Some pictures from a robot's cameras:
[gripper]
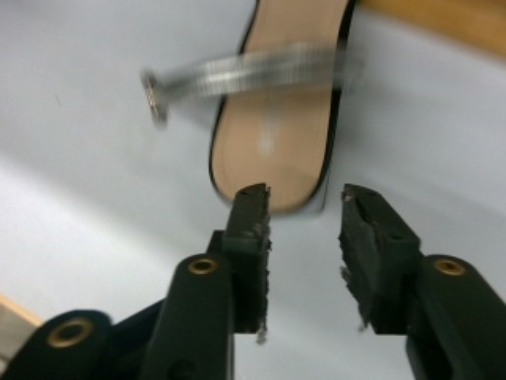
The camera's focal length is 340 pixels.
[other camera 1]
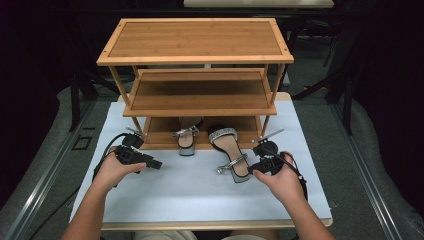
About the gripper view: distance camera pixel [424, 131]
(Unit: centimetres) 18.3
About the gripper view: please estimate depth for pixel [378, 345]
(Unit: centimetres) 17.5
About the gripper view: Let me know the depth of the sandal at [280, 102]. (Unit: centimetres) 18.3
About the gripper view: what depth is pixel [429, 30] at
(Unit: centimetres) 18.5
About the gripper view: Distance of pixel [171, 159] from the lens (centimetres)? 21.1
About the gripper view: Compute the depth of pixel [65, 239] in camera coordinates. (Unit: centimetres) 21.8
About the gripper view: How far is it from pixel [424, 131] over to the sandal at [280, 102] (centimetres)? 8.1
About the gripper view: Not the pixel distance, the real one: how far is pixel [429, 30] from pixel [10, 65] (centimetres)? 27.0
